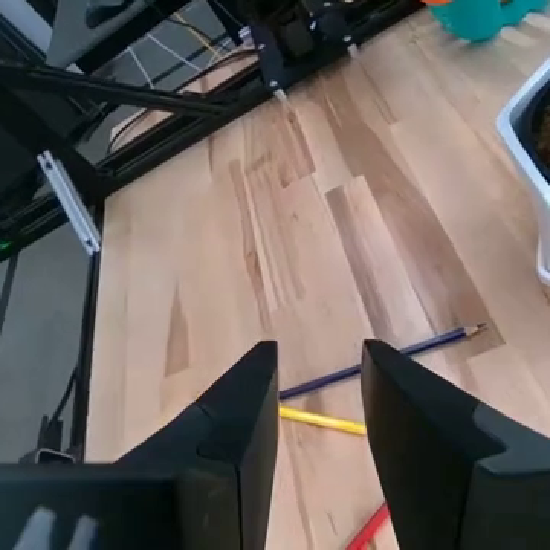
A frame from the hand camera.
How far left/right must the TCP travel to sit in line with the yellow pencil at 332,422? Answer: Right by 3.1 cm
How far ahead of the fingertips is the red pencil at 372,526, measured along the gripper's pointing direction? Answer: 15.4 cm
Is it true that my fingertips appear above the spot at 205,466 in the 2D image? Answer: Yes
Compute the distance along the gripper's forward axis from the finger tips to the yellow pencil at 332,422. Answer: 22.1 cm
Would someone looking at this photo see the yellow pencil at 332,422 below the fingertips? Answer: Yes
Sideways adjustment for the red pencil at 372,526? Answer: Right by 5.2 cm
